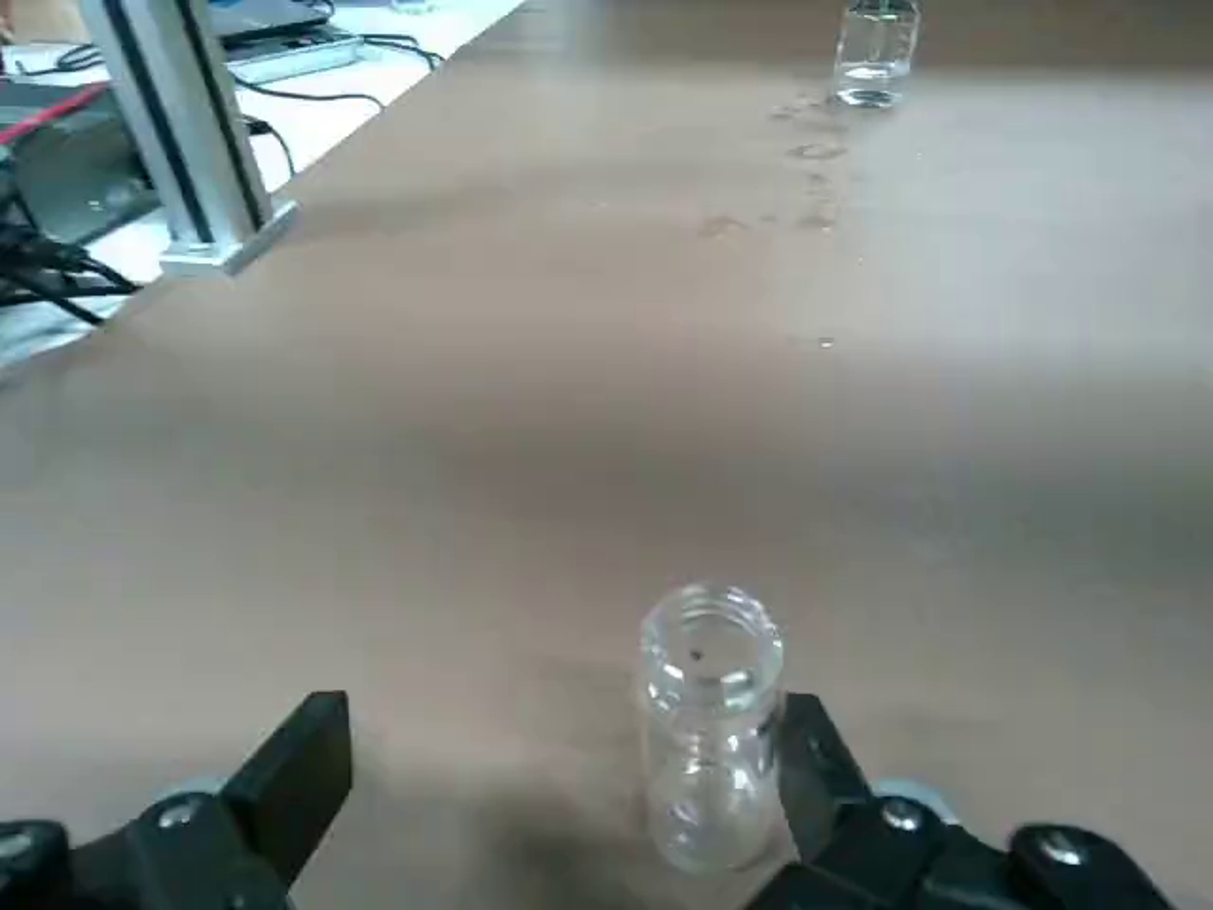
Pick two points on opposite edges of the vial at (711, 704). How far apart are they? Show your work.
Physical span ≈ 6.6 cm
Endpoints: (706, 584), (718, 872)
Span in the image = √((718 − 706)² + (872 − 584)²) = 288 px
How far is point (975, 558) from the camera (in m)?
0.230
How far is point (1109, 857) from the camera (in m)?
0.088
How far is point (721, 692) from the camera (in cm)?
14.3
